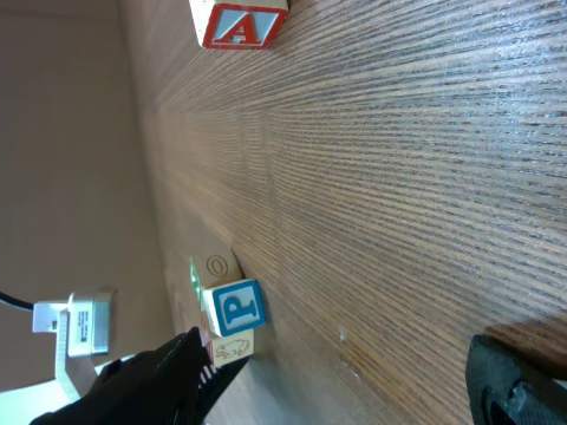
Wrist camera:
- Is it a move to the right to line the TCP up with the block at 236,24?
[A] No [B] Yes
- [A]
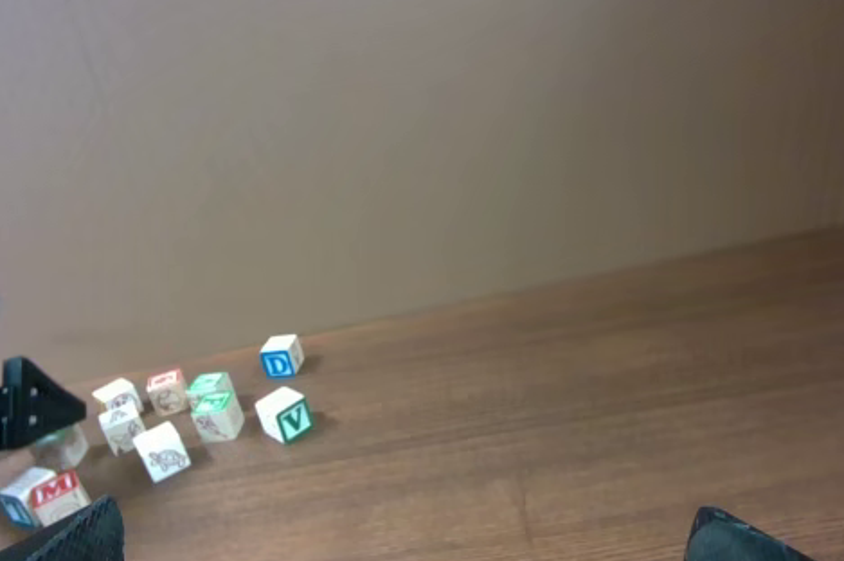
- Is it a move to the right to line the TCP up with the block at 285,410?
[A] No [B] Yes
- [A]
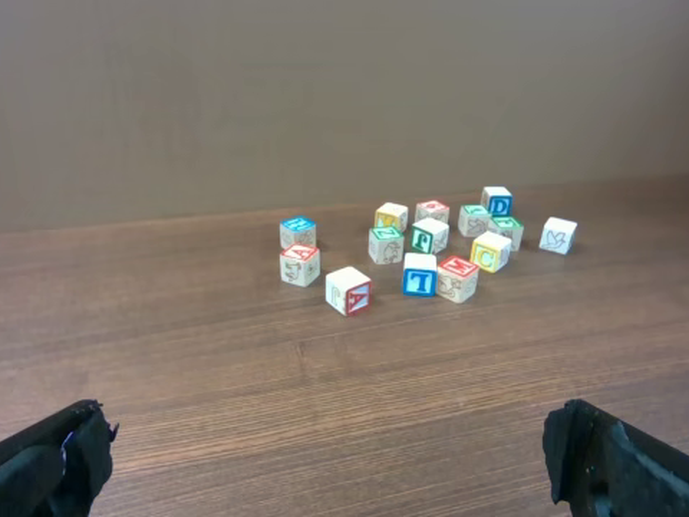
- Is it a move to the right to line the TCP up with the block at 349,285?
[A] No [B] Yes
- [B]
